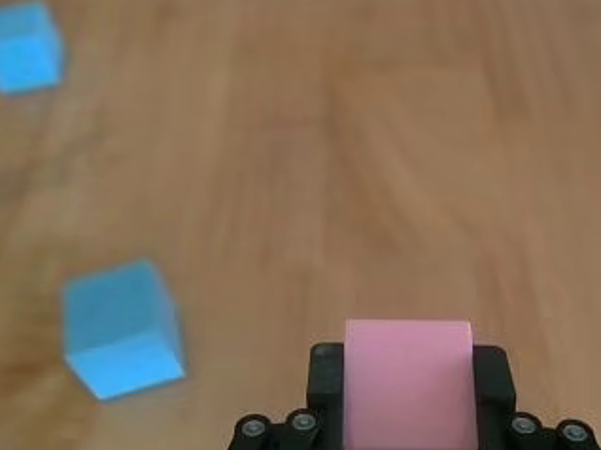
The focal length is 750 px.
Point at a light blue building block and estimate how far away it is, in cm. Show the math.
Position in the image: (123, 326)
Endpoints: (103, 270), (137, 390)
Size in the image = sqrt((137 - 103)^2 + (390 - 270)^2) = 125 px
True size: about 4.2 cm
Depth = focal length * true size / size in the image = 750 * 4.2 / 125 = 25.2 cm
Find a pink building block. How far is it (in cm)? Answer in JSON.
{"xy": [407, 396], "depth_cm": 16.2}
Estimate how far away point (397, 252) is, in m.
0.284
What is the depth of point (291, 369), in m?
0.254
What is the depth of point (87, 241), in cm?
30.2
